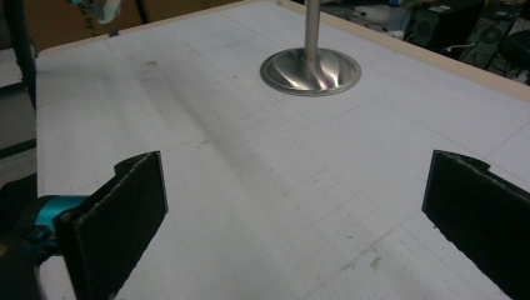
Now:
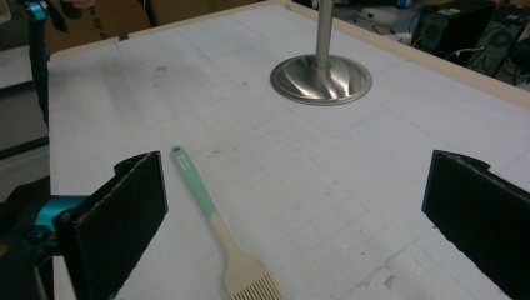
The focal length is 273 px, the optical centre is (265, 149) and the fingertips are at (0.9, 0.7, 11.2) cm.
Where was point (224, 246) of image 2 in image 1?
[213, 232]
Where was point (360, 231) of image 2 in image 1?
[348, 216]
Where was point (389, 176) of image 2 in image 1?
[377, 163]
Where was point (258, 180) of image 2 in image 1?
[246, 169]
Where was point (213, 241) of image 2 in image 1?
[201, 228]
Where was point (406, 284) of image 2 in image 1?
[392, 265]
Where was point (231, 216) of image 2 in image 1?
[220, 204]
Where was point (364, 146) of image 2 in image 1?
[352, 134]
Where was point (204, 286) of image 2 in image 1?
[192, 271]
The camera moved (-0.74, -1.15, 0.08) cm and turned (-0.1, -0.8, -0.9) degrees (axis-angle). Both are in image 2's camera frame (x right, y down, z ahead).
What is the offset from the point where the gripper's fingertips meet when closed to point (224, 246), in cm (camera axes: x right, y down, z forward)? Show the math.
Match in image 1: (213, 232)
Lens distortion: small, but the point shifts too little to triangulate reliably
Estimated depth: about 21.7 cm
Right of the camera = (x - centre x) * depth / focal length = (224 - 265) * 21.7 / 273 = -3.3 cm
Down from the camera = (y - centre y) * depth / focal length = (246 - 149) * 21.7 / 273 = 7.7 cm
Offset = (right, down, depth) - fingertips = (-3.3, 7.7, 21.7) - (0.9, 0.7, 11.2) = (-4.2, 7.0, 10.5) cm
If I closed now, would that point be between the fingertips? no
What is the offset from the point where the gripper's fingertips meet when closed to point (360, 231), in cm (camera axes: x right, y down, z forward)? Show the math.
Match in image 1: (348, 216)
Lens distortion: small
With the camera's turn undone = (348, 216) rotated by (0.1, 0.8, 0.9) degrees = (351, 217)
Parallax in y = 217 - 231 = -14 px
Pixels from centre = 217 - 149 = 68 px
Depth = (focal length * move down - pixels from centre * move ahead) / parallax = (273 * (-1.15) - 68 * 0.08) / (-14) = (-313.95 - 5.44) / (-14) = -319.39 / (-14) = 22.8 cm
Right of the camera = (x - centre x) * depth / focal length = (360 - 265) * 22.8 / 273 = 7.9 cm
Down from the camera = (y - centre y) * depth / focal length = (231 - 149) * 22.8 / 273 = 6.8 cm
Offset = (right, down, depth) - fingertips = (7.9, 6.8, 22.8) - (0.9, 0.7, 11.2) = (7.0, 6.1, 11.6) cm
If I closed now, would that point be between the fingertips? no
